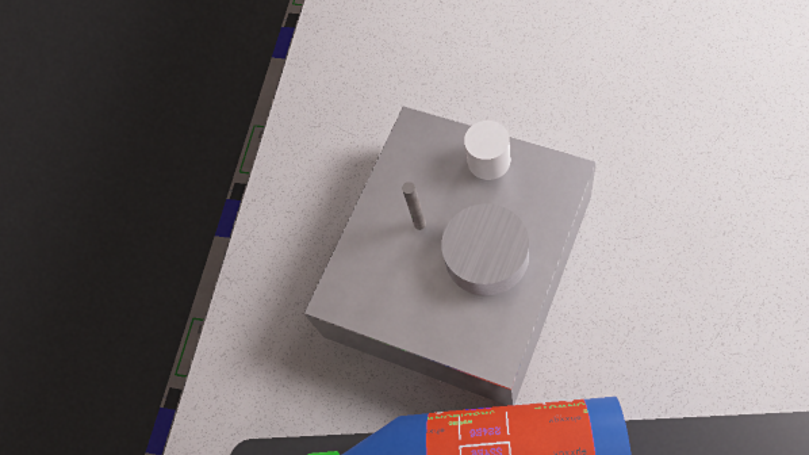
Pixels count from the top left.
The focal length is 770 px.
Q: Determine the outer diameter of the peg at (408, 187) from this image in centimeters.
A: 0.6
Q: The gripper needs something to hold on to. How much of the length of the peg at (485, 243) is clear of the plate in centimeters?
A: 1.6
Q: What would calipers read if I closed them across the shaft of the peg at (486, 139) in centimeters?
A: 2.3
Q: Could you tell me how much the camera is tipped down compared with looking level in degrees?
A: 63
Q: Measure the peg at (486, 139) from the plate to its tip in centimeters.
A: 2.1
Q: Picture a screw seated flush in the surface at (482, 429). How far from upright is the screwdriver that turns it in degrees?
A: 31
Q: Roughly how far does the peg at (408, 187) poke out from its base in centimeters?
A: 4.0
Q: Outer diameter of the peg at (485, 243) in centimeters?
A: 4.2
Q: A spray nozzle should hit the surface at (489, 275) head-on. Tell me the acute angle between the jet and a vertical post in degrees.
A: 1
